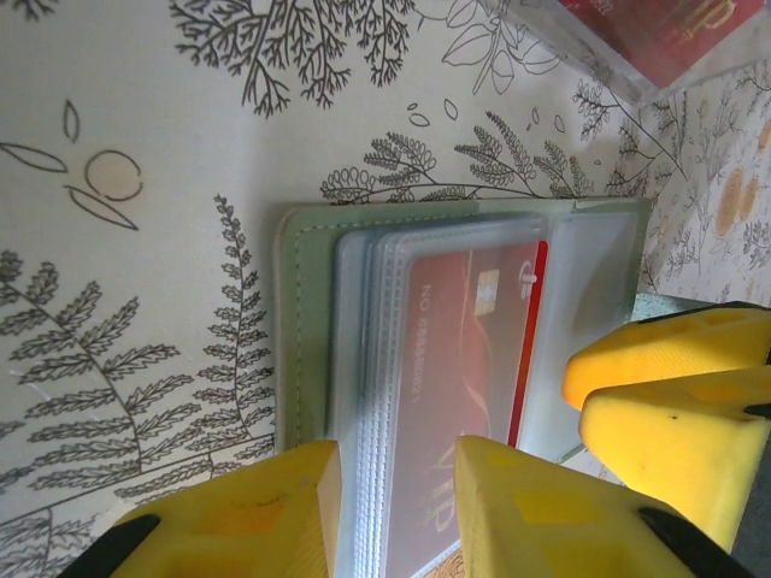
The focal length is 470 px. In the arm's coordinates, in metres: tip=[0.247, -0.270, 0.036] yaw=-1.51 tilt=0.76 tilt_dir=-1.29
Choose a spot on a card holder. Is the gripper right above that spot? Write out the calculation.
Card holder: at (304, 338)
Going straight down, the gripper lands at: (368, 441)
Gap right in the image ≈ -0.010 m
Gap up in the image ≈ 0.025 m
Image right, in the arm's axes = (cos(yaw), sin(yaw)) = (cos(-1.51), sin(-1.51)) = (0.061, -0.998)
Image up, in the arm's axes = (-sin(yaw), cos(yaw)) = (0.998, 0.061)
Move = gap right · image right + gap up · image up = -0.010 · (0.061, -0.998) + 0.025 · (0.998, 0.061) = (0.024, 0.012) m
New position = tip + move = (0.247, -0.270) + (0.024, 0.012) = (0.271, -0.258) m
Distance to move = √(0.024² + 0.012²) = 0.027 m
Lined up (within 0.02 m)? 0.027 ≥ 0.02, so no
